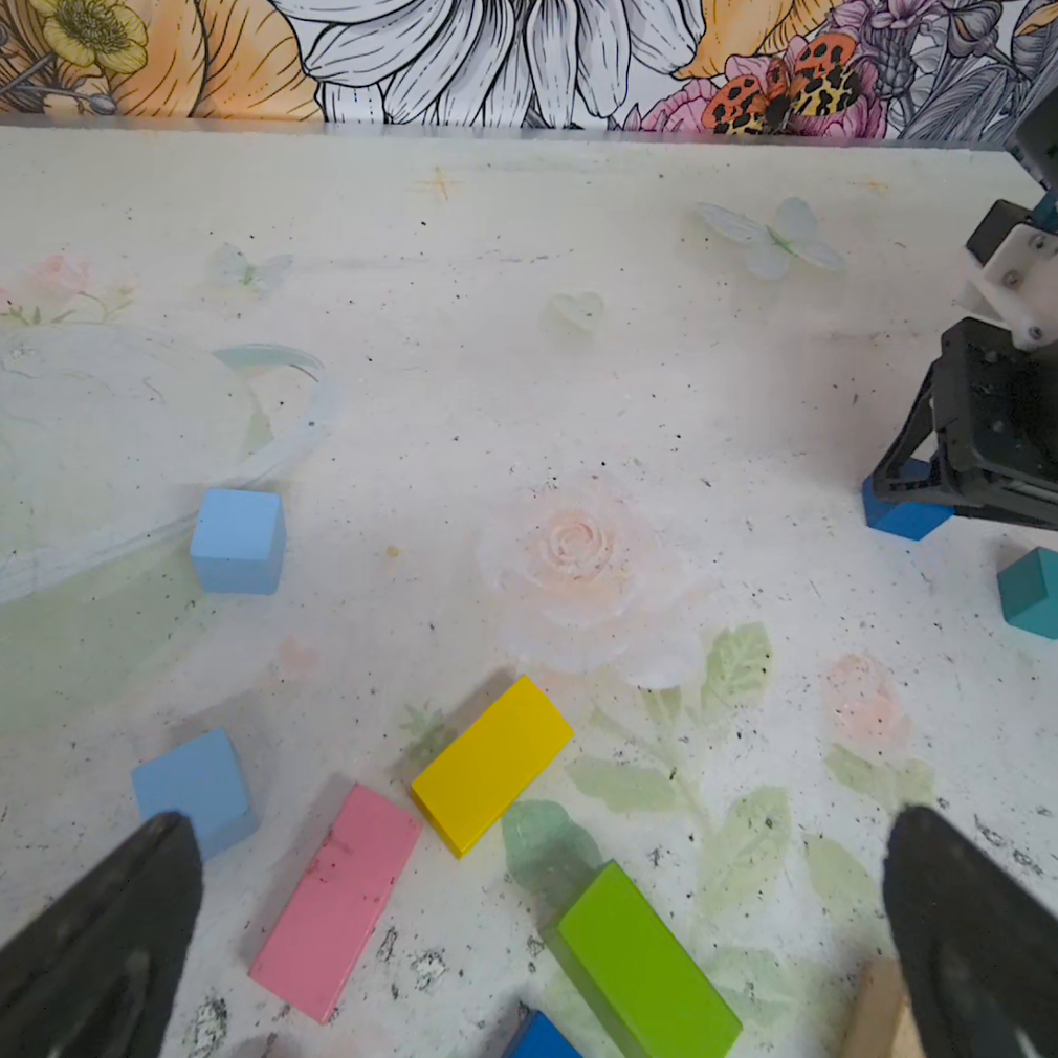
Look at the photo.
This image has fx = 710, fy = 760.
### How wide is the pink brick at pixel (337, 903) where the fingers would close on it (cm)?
2.9

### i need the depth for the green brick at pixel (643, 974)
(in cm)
23.1

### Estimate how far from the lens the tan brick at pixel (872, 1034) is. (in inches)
9.6

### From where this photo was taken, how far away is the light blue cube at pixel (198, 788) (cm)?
23.3

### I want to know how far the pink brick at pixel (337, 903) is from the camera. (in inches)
9.3

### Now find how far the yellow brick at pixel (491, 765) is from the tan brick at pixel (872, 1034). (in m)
0.156

